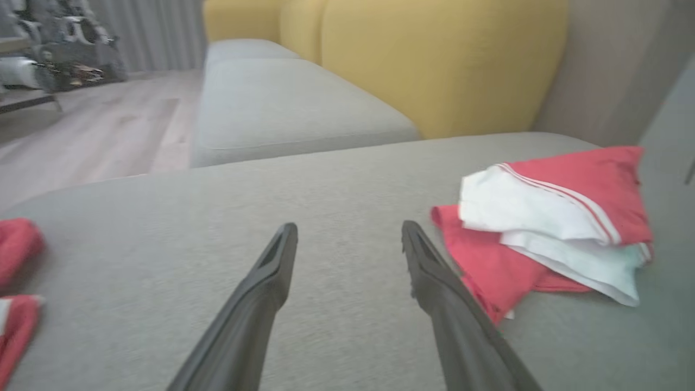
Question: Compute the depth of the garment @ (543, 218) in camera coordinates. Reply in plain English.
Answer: Along the camera's viewing axis, the garment @ (543, 218) is 23.6 cm out.

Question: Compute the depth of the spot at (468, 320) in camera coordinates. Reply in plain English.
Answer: Along the camera's viewing axis, the spot at (468, 320) is 6.5 cm out.

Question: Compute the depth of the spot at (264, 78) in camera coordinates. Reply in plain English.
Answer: Along the camera's viewing axis, the spot at (264, 78) is 90.7 cm out.

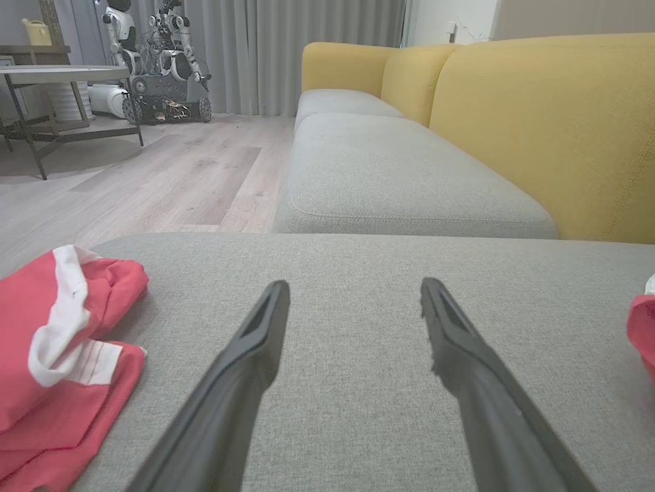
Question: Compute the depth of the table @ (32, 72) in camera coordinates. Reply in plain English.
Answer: Along the camera's viewing axis, the table @ (32, 72) is 152.0 cm out.

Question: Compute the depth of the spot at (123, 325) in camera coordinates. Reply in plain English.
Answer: Along the camera's viewing axis, the spot at (123, 325) is 27.8 cm out.

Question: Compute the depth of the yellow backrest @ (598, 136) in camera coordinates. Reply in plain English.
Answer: Along the camera's viewing axis, the yellow backrest @ (598, 136) is 58.5 cm out.

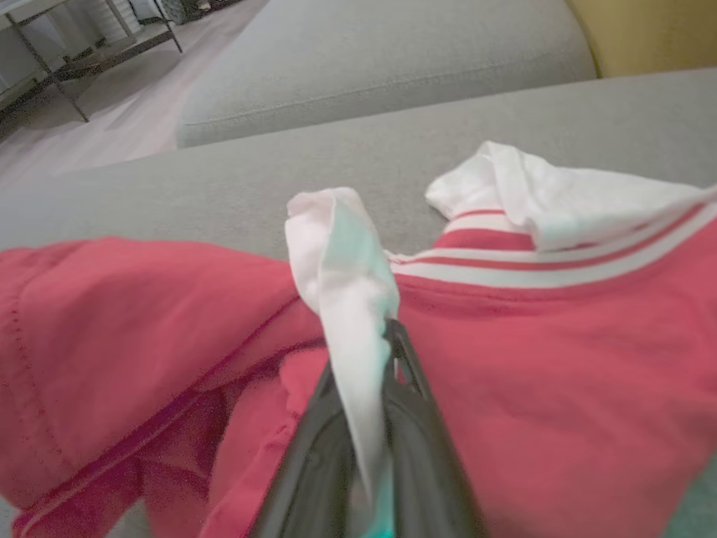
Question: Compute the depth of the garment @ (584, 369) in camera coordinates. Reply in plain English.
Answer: Along the camera's viewing axis, the garment @ (584, 369) is 12.6 cm out.

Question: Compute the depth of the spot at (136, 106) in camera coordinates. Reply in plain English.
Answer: Along the camera's viewing axis, the spot at (136, 106) is 183.8 cm out.

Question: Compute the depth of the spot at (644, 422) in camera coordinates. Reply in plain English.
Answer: Along the camera's viewing axis, the spot at (644, 422) is 11.2 cm out.

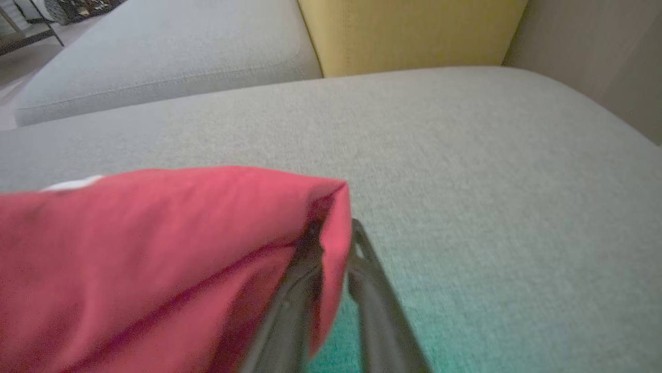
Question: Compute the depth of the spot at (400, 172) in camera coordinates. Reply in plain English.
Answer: Along the camera's viewing axis, the spot at (400, 172) is 18.0 cm out.

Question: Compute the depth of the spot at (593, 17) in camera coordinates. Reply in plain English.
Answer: Along the camera's viewing axis, the spot at (593, 17) is 28.6 cm out.

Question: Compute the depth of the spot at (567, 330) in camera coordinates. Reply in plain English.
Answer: Along the camera's viewing axis, the spot at (567, 330) is 11.5 cm out.

